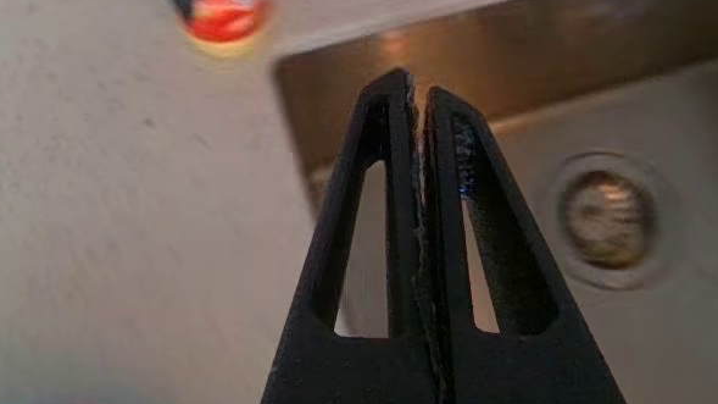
depth at pixel (335, 97) (inches): 20.1
camera depth of pixel (133, 237) (inches): 16.8
pixel (274, 99) distance to camera (inches): 17.9
3D dist pixel (335, 97) to pixel (274, 99) (inches): 2.6
range to pixel (76, 364) (inches): 16.0
depth at pixel (241, 138) (inches): 17.6
pixel (26, 88) depth from viewpoint (inches): 17.5
